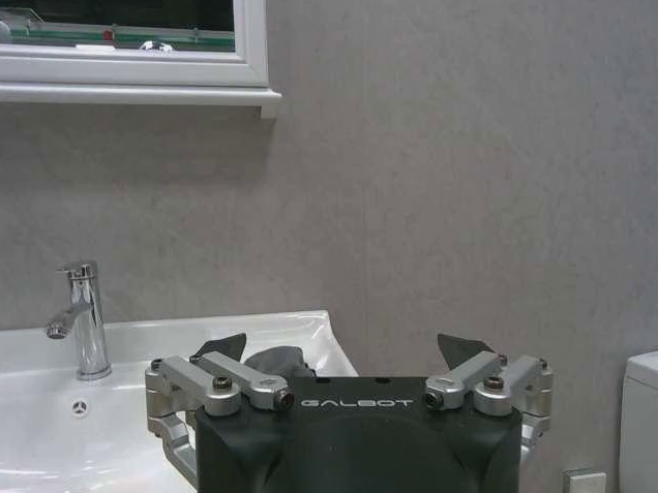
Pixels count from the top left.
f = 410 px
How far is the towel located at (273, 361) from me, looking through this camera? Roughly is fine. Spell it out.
sixty centimetres
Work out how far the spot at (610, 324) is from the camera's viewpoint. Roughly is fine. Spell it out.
ninety-one centimetres
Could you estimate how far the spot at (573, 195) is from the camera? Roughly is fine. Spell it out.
eighty-seven centimetres
